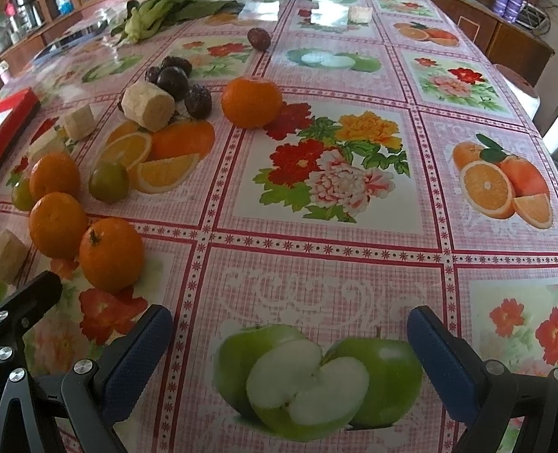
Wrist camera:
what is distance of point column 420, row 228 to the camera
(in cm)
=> It's about 12.9 centimeters away.
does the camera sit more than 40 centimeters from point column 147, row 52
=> no
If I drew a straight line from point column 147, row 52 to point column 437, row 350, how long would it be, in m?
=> It comes to 0.351 meters.
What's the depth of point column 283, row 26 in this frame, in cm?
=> It's about 25.8 centimeters away.
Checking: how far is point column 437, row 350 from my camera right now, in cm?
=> It's 7.7 centimeters away.
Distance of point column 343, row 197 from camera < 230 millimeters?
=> yes
